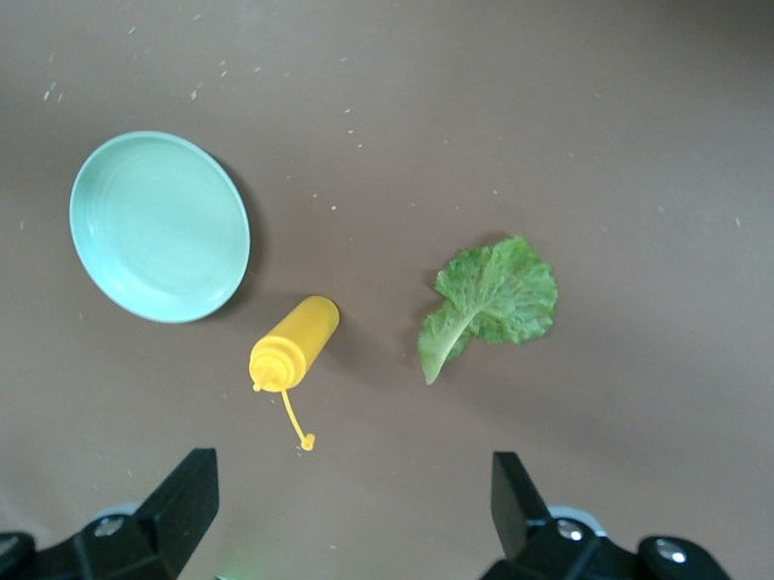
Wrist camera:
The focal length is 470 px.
Q: Is the mint-green plate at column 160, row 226 within a radius of 100 centimetres around the gripper fingertips? Yes or no?
A: yes
Q: Determine whether the gripper is lined up with the yellow squeeze bottle to a tolerance of 3 centimetres. Yes or no?
A: no
Q: Please estimate how far the yellow squeeze bottle lies ahead of the gripper tips along its pointing axis. Give it in cm. Roughly is fine.
A: 21 centimetres
